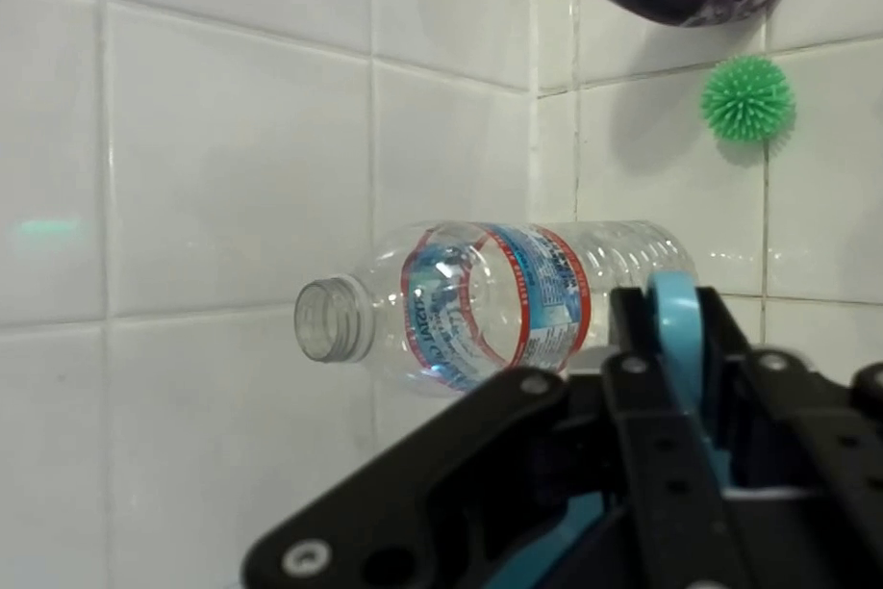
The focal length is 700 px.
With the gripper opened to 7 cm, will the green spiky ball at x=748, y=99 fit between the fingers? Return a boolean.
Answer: true
